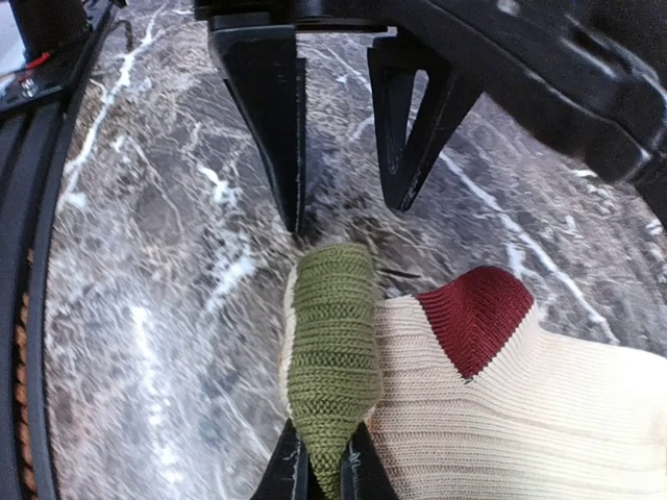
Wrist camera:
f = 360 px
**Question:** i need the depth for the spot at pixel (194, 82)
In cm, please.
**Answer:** Close to 20.2 centimetres.

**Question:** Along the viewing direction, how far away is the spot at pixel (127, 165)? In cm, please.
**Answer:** 15.9 centimetres from the camera.

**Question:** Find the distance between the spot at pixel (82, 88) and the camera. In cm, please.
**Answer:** Somewhere near 19.7 centimetres.

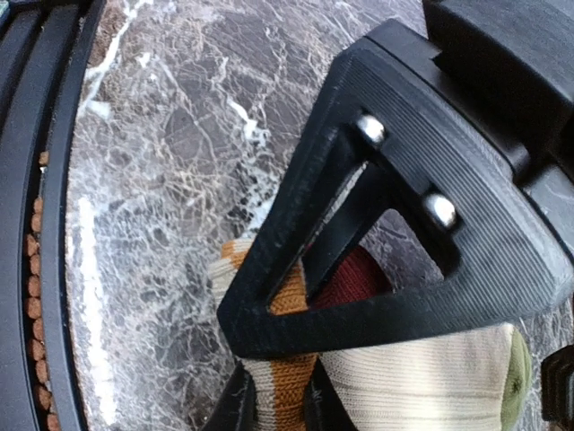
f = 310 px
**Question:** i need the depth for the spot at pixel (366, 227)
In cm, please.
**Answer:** Close to 10.3 centimetres.

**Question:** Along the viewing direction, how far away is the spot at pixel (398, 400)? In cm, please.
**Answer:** 10.7 centimetres from the camera.

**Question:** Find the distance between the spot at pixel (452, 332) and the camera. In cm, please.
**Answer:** Somewhere near 4.3 centimetres.

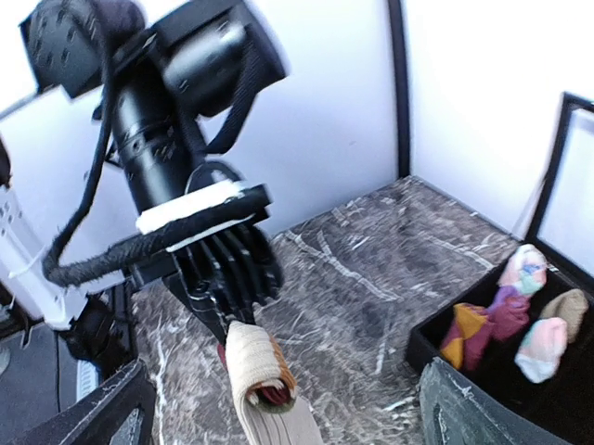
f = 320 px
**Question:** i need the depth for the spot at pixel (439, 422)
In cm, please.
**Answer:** Close to 8.0 centimetres.

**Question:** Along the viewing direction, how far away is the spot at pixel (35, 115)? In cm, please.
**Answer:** 40.9 centimetres from the camera.

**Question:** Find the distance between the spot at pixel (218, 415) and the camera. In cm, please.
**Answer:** Somewhere near 36.7 centimetres.

